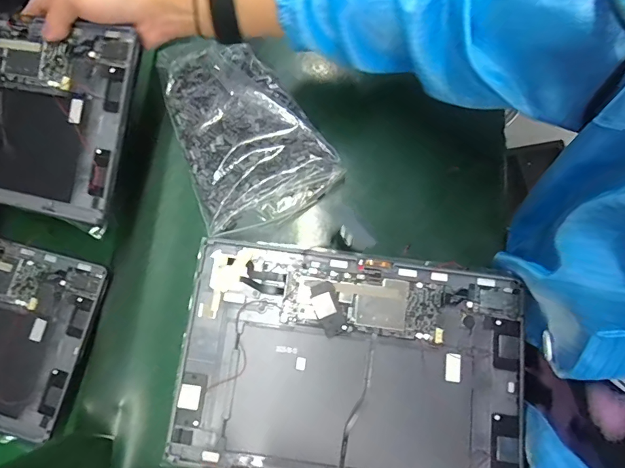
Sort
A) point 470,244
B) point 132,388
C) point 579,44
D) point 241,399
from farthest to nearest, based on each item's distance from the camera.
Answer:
point 470,244 > point 132,388 > point 241,399 > point 579,44

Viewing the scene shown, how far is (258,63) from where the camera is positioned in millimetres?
448

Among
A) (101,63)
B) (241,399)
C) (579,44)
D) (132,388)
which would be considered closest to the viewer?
(579,44)

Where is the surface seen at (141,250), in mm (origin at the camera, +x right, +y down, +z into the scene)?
(-174, 17, 406)

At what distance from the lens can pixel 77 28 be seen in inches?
13.62

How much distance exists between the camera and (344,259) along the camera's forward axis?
1.082 ft

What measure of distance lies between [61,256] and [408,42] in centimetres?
37.2

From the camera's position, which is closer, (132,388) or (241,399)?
(241,399)

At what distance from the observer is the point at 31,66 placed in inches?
13.79

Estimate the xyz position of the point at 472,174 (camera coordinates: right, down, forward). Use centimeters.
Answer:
(16.7, -6.2, 44.0)

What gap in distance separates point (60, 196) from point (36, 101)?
8.9 centimetres

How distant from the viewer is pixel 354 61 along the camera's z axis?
0.349m

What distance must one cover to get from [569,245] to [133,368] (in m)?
0.366

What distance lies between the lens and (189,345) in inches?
12.24

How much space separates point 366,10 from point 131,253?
0.305 meters

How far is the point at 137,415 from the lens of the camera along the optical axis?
14.39 inches

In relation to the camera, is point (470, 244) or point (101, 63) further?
point (470, 244)

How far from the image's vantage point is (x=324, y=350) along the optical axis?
316 mm

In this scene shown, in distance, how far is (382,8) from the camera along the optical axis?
0.303 metres

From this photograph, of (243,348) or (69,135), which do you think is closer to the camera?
(243,348)

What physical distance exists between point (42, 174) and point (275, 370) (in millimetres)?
265

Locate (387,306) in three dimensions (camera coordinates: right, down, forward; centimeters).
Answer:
(5.8, 5.6, 32.3)

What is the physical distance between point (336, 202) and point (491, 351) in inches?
7.76
